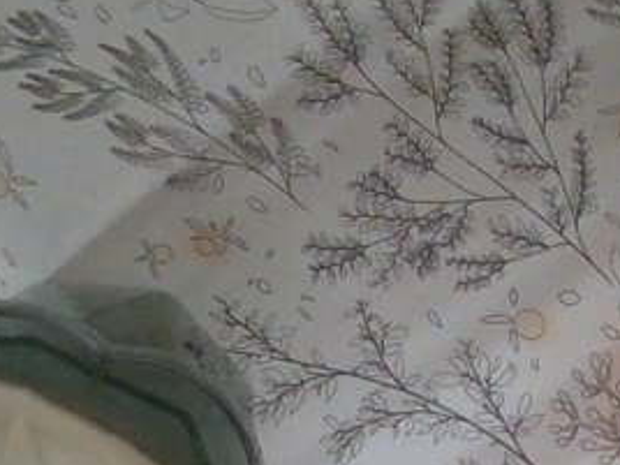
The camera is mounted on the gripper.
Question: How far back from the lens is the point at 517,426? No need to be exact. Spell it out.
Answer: Twenty-seven centimetres.

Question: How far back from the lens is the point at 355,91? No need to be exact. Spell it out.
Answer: Twenty-six centimetres.

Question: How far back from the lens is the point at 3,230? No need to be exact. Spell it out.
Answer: Twenty-six centimetres.

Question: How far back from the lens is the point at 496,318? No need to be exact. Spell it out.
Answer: Twenty-seven centimetres.

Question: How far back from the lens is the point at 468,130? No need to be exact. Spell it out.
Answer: Twenty-seven centimetres.

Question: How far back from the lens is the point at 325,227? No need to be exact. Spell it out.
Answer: Twenty-six centimetres.

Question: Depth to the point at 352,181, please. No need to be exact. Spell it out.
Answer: Twenty-six centimetres.

